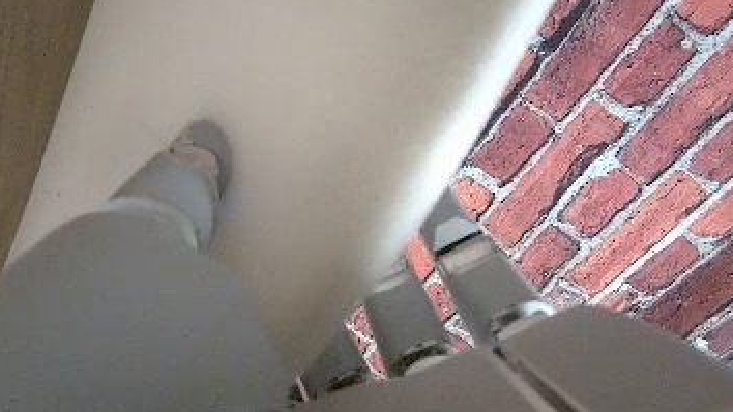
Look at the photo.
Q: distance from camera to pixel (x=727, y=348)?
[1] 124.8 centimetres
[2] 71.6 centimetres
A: 2
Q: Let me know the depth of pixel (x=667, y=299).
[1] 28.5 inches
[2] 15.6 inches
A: 1
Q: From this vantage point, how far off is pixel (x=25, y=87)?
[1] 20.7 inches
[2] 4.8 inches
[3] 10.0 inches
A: 3
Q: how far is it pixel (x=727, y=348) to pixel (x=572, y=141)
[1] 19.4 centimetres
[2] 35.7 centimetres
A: 2
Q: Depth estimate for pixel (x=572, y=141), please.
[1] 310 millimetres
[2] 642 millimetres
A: 2
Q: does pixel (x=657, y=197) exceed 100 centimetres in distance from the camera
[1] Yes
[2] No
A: 2
